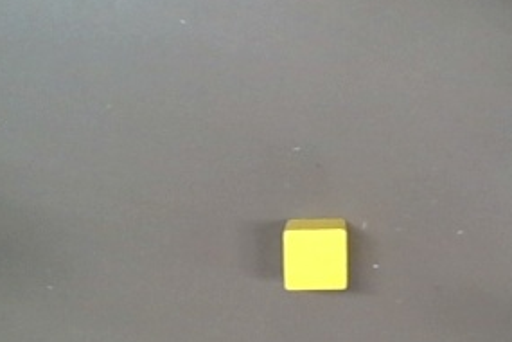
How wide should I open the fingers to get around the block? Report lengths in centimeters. 5.0 centimeters
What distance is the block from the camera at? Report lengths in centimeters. 55.3 centimeters
